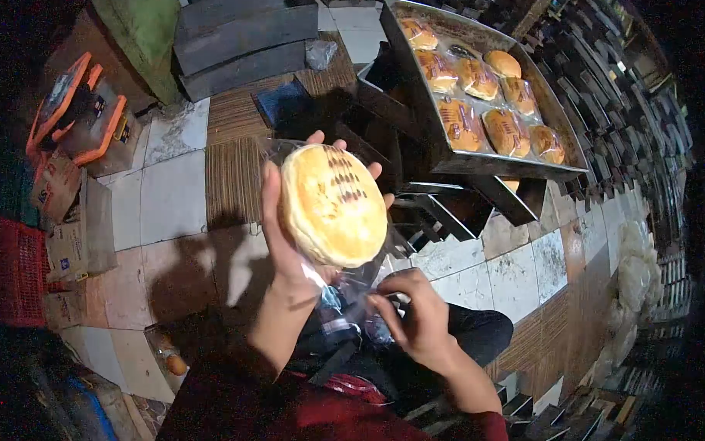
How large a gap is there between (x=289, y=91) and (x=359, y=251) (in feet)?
3.65

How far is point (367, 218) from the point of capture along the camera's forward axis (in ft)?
0.68

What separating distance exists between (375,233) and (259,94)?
113.0cm

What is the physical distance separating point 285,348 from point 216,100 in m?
1.23

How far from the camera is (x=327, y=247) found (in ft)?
0.56

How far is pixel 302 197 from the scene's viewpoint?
0.17 metres

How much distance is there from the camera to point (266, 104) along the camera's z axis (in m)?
0.99

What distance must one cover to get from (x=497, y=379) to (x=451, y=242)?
0.85 metres

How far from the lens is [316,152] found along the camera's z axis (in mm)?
195

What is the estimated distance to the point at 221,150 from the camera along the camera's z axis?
2.963ft

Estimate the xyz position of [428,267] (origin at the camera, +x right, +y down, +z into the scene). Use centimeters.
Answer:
(32.2, 19.6, 94.5)

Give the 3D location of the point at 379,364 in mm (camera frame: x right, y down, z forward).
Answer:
(53, 267, 379)

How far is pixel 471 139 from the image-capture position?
0.30 m

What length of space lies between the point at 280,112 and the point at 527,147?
1.02 m

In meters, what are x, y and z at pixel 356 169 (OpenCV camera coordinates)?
(0.004, -0.048, 0.217)

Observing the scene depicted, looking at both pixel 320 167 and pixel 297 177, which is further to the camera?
pixel 320 167

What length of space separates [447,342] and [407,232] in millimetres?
554

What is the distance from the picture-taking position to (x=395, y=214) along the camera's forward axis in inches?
30.32

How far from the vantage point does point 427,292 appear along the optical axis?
0.20 metres
